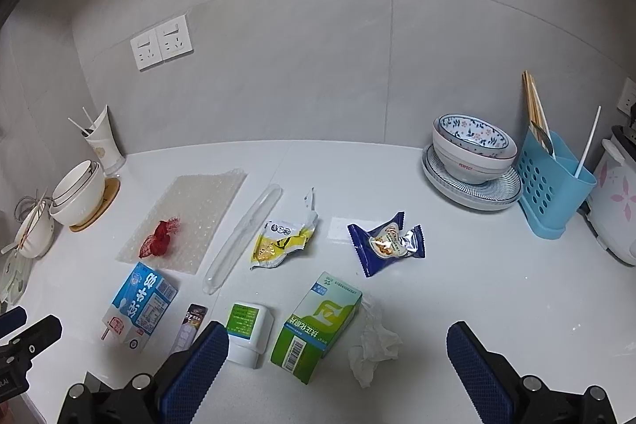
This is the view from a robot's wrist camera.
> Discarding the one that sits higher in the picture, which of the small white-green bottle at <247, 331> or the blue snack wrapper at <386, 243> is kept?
the small white-green bottle
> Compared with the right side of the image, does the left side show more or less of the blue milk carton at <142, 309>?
more
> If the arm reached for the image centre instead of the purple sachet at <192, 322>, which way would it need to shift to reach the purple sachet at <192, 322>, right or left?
left
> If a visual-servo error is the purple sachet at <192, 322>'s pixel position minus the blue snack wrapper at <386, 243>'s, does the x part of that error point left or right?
left
